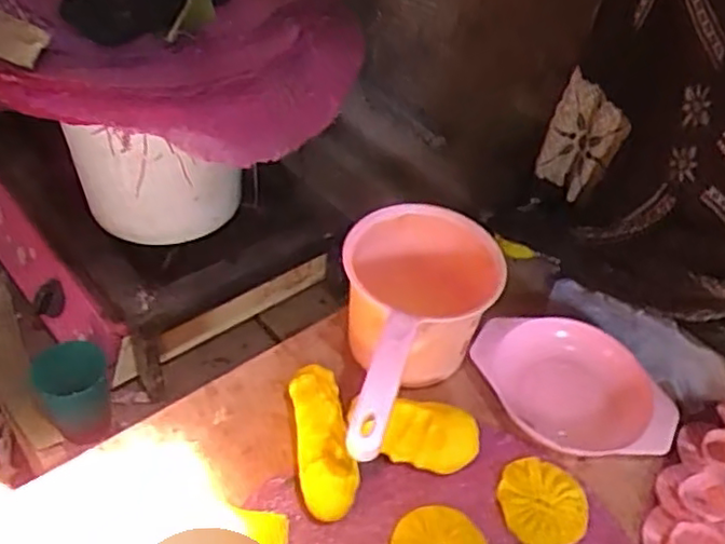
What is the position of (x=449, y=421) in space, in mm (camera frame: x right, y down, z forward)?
(74, 128, 616)

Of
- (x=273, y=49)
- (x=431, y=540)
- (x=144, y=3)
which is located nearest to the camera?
(x=431, y=540)

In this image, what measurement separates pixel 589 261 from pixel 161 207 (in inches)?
19.74

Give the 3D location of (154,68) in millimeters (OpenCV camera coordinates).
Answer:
(-186, -182, 645)

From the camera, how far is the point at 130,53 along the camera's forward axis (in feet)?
2.14

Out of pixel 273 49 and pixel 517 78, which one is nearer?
pixel 273 49

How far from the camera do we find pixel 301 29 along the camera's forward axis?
2.388ft

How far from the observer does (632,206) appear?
0.79 meters

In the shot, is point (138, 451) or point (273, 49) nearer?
point (138, 451)

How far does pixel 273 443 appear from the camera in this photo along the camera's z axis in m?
0.63

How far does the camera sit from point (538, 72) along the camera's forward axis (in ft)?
3.29

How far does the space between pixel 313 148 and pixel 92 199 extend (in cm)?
40.2

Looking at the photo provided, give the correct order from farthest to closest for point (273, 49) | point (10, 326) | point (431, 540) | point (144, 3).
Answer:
point (10, 326) > point (144, 3) > point (273, 49) > point (431, 540)

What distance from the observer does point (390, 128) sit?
1156 mm

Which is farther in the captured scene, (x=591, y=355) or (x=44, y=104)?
(x=591, y=355)

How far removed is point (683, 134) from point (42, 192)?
2.534 feet

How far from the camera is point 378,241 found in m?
0.69

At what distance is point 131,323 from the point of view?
81.1 cm

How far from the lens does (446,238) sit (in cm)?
67.1

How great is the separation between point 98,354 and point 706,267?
0.65 metres

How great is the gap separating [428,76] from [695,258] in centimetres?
54.9

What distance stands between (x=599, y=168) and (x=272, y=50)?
385 mm

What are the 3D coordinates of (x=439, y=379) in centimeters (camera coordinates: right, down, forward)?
(7.2, 10.1, 67.7)
